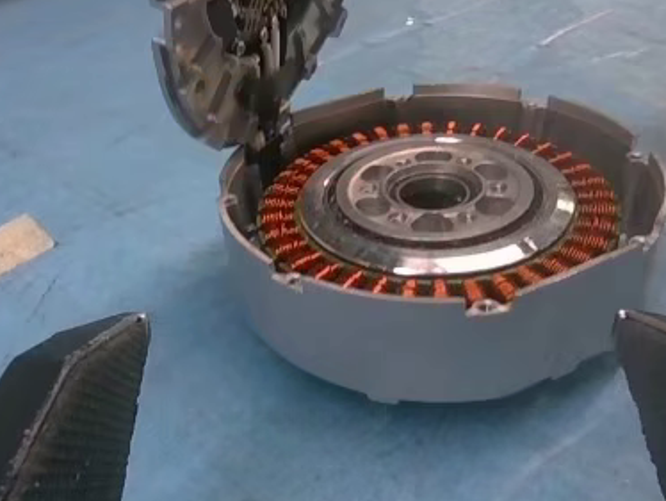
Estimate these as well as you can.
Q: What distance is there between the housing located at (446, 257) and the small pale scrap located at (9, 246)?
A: 5.1 inches
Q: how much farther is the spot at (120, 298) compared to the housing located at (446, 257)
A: 1.5 inches
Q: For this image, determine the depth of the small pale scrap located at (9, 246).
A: 7.9 inches
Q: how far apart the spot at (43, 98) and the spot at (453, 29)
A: 7.5 inches
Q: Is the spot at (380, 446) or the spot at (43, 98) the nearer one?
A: the spot at (380, 446)
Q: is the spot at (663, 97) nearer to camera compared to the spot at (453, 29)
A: yes
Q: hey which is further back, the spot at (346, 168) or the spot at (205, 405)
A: the spot at (346, 168)
